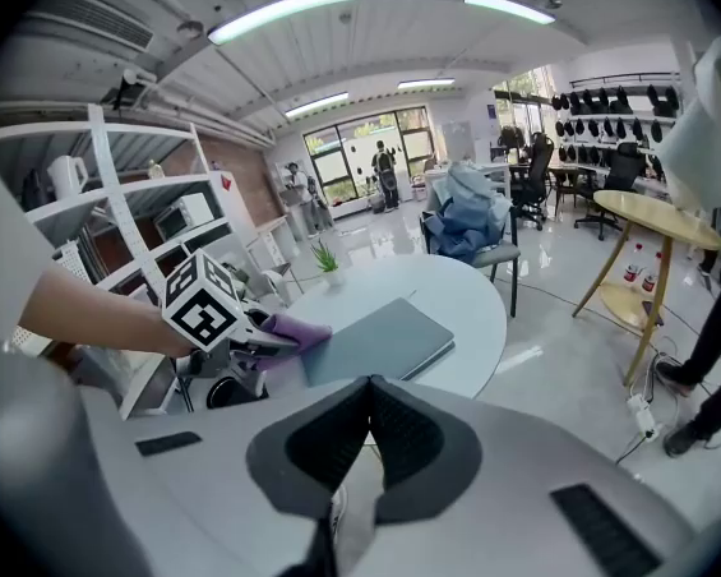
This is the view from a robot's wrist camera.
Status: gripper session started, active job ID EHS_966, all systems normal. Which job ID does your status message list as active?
Job ID EHS_966

distance from camera to the cloth @ (300,329)?
About 30.0 centimetres

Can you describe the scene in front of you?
I see a bright indoor workspace with a round white table holding a grey laptop-like item, a purple cloth and a small potted plant. An arm with a marker cube reaches in from the left beside white shelves. Farther back there are chairs, a wooden side table, some people and large windows.

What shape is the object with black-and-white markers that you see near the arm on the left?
It is shaped like a cube.

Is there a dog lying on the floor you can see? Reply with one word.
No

